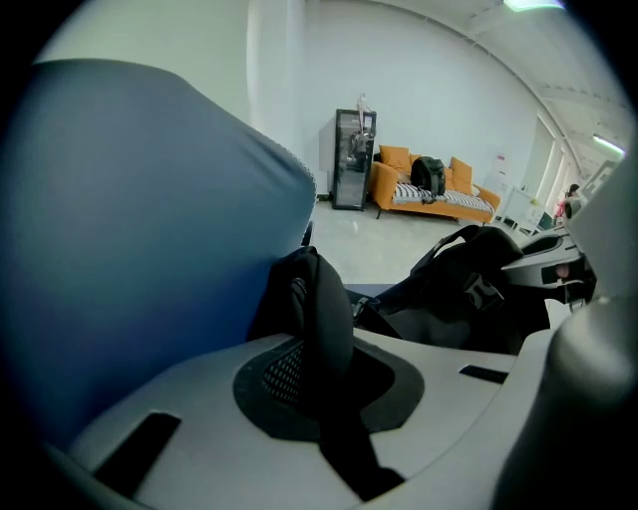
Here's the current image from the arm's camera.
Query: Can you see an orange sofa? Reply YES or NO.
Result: YES
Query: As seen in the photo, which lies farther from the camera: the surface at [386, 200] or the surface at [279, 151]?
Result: the surface at [386, 200]
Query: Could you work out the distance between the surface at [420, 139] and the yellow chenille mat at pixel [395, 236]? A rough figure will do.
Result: not in view
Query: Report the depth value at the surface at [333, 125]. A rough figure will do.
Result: 1.3 meters
